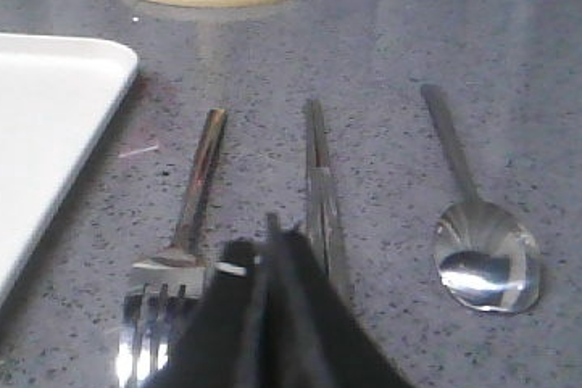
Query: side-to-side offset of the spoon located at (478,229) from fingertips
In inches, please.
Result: right 3.2
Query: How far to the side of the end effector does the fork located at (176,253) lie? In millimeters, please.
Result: left 31
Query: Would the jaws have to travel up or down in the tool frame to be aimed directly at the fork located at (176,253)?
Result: down
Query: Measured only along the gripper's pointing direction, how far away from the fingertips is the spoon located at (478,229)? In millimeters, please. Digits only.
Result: 164
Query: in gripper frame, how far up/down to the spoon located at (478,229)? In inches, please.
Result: down 3.4
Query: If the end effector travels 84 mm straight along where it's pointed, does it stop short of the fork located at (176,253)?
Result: Yes.
